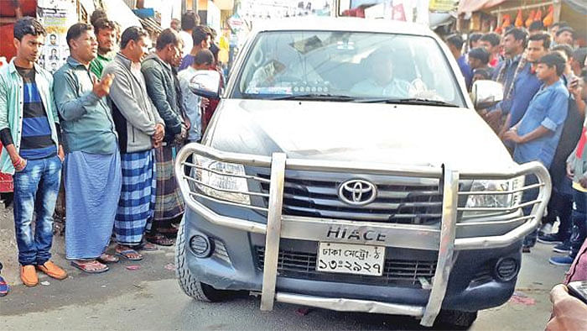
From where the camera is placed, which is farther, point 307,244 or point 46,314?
point 46,314

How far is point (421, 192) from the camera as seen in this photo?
2701mm

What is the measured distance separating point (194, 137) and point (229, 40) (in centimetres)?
1428

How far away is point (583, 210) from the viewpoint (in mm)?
4766

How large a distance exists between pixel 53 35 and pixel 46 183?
2.08 metres

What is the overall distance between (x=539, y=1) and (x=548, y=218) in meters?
8.52

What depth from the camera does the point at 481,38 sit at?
8.59m

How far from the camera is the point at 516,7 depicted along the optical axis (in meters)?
13.5

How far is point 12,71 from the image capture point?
3.58 metres

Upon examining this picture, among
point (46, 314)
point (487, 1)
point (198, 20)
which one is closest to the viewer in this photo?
point (46, 314)

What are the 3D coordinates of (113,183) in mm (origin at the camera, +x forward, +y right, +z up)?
(4188, -1334, -134)

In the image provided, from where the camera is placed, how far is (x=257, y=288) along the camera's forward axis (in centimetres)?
283

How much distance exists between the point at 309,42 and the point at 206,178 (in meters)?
1.61

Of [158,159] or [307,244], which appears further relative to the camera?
[158,159]

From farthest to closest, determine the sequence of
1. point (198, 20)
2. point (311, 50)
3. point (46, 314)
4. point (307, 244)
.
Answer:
1. point (198, 20)
2. point (311, 50)
3. point (46, 314)
4. point (307, 244)

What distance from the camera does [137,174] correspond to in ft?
14.5

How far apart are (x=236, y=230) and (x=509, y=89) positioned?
4.41 m

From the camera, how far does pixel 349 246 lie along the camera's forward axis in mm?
2699

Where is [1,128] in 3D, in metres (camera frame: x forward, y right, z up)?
(3.49, -1.81, 0.23)

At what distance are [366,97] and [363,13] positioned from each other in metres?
12.9

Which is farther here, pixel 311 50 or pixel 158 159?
pixel 158 159

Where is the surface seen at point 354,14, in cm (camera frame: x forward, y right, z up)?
(1628, 175, 434)

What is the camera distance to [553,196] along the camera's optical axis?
5410 mm
